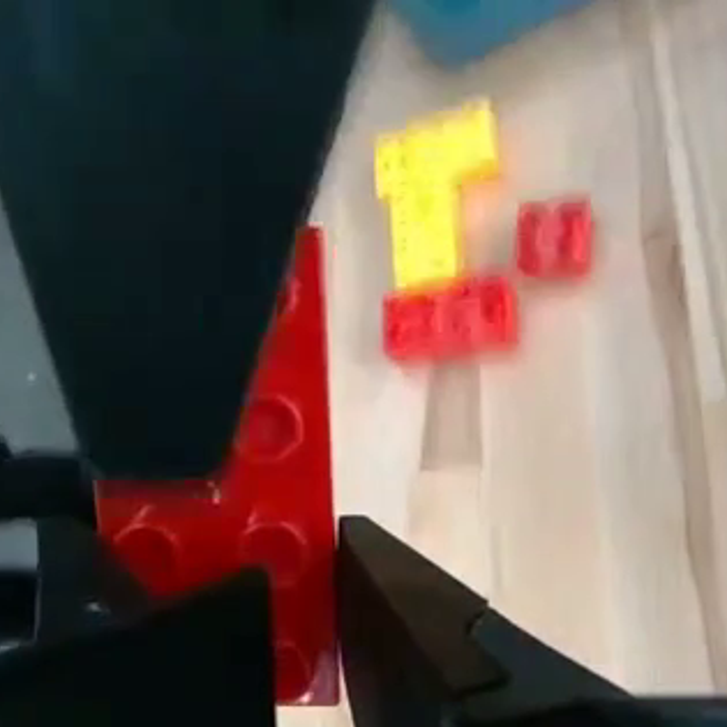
the blue block seen at column 460, row 42 depth from viewpoint: 40.7 centimetres
the red block seen at column 455, row 321 aperture needed: 3.4 centimetres
the red block seen at column 455, row 321 max extent: 6.4 centimetres
